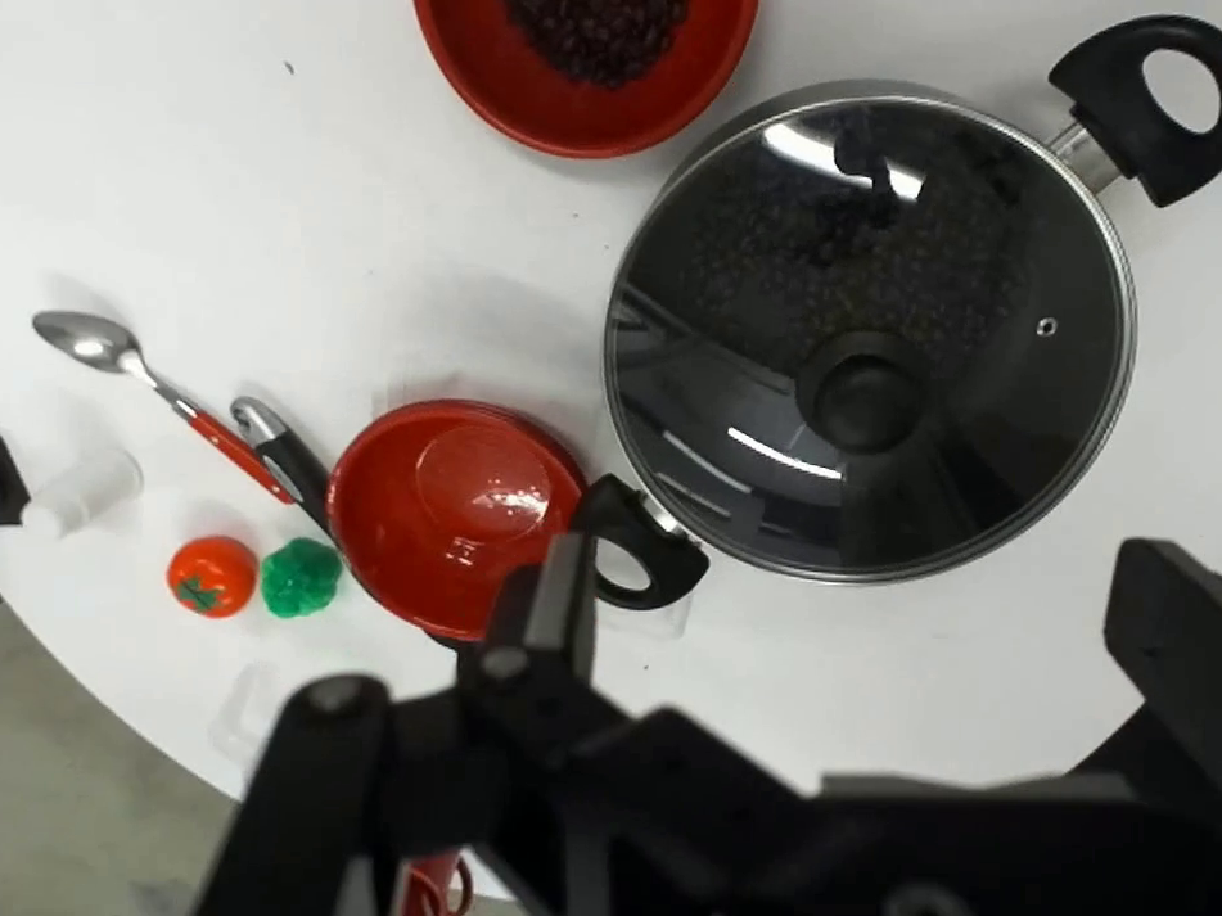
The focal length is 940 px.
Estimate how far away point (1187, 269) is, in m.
0.519
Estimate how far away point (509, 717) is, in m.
0.106
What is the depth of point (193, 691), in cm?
75.2
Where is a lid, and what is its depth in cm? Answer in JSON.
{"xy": [954, 463], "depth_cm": 49.8}
